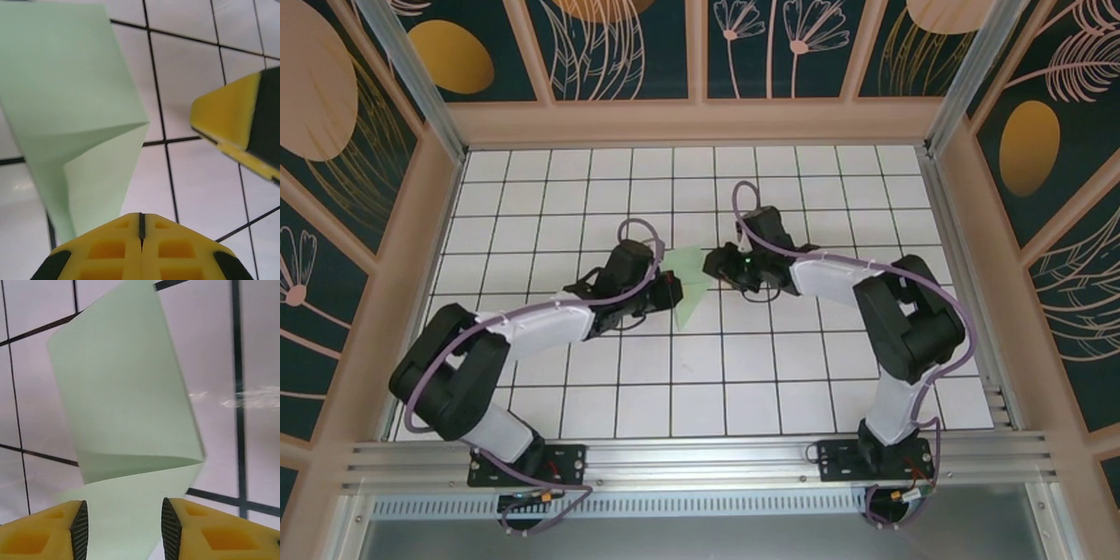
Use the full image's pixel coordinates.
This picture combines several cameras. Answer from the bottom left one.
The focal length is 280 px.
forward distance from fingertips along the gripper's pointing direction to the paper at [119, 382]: 8 centimeters
